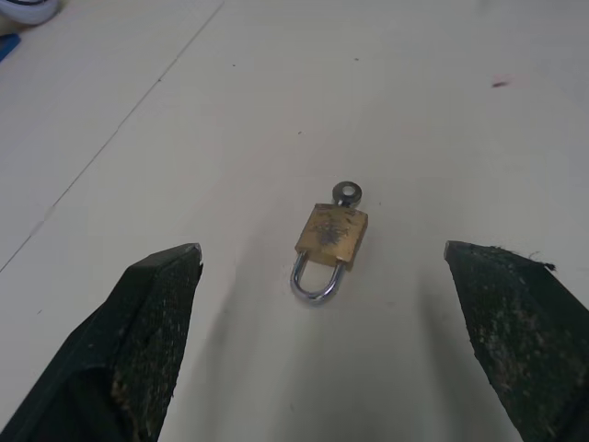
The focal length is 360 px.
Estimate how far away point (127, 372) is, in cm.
6.0
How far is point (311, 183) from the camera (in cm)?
16.8
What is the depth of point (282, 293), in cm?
14.4
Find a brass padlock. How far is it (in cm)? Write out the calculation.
Pixel: (332, 235)
Edges: (303, 230), (356, 253)
Apparent size = sqrt((356 - 303)^2 + (253 - 230)^2) = 58 px
Physical size ≈ 2.3 cm
Depth = focal length * physical size / apparent size = 360 * 2.3 / 58 = 14.3 cm
